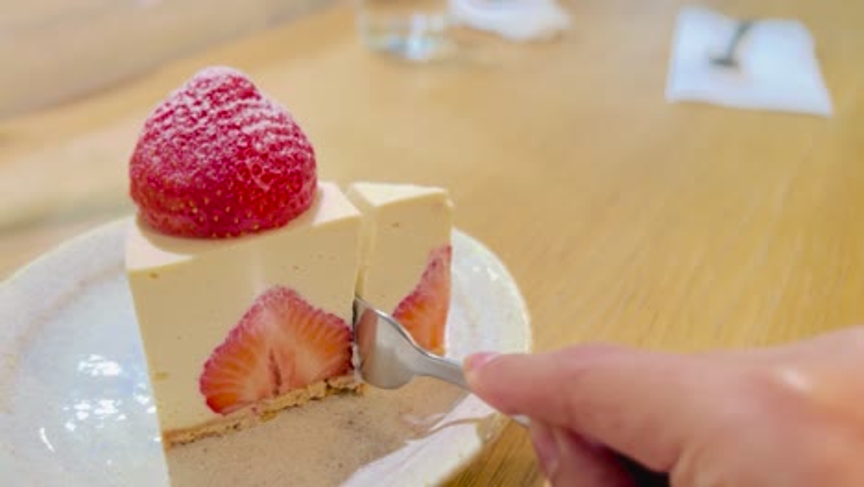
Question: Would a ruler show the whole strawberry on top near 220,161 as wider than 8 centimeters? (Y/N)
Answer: N.

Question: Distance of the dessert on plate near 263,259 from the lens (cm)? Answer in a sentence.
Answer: In this image, the depth of the dessert on plate near 263,259 is roughly 26.9 centimeters.

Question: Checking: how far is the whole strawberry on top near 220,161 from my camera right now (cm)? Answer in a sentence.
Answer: From where the picture was taken, the whole strawberry on top near 220,161 is about 26.3 centimeters away.

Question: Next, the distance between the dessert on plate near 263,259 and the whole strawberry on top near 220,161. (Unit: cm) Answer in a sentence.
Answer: A string stretched from the dessert on plate near 263,259 to the whole strawberry on top near 220,161 would measure 2.3 centimeters.

